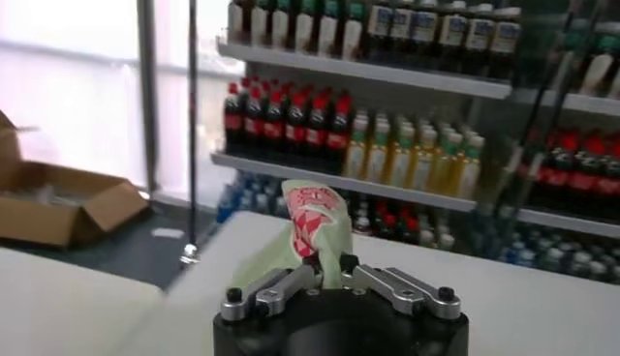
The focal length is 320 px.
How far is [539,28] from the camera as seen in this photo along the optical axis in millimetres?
828

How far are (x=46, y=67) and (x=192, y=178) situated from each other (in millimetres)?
1454

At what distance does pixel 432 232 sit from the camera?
3.769 ft

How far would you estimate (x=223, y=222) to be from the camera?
1171mm

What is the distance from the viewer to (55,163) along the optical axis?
198.0 centimetres

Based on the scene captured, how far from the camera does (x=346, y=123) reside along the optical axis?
3.332 ft

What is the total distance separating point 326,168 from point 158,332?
0.776 m

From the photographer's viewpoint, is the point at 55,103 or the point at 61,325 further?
the point at 55,103

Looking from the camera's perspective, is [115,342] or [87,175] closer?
[115,342]

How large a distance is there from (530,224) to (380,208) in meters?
0.573

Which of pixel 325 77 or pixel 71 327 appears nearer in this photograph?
pixel 71 327

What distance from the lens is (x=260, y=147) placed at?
3.561 ft

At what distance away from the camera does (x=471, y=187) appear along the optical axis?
1007 millimetres

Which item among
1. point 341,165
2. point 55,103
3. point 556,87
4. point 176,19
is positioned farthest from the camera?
point 55,103

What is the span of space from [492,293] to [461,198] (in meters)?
0.578

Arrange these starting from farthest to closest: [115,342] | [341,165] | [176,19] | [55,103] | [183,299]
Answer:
1. [55,103]
2. [176,19]
3. [341,165]
4. [183,299]
5. [115,342]

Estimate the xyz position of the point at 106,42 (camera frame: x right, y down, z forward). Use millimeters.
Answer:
(-1076, -744, 1668)

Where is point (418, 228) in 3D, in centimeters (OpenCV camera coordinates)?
(37.6, 15.7, 110.4)

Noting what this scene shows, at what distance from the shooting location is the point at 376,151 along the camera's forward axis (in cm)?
101.7

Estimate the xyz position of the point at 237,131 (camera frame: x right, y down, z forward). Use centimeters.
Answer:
(-24.2, -17.4, 106.8)

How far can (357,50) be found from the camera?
0.970 metres

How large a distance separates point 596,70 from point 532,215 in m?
0.441

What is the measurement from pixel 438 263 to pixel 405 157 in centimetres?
52.5
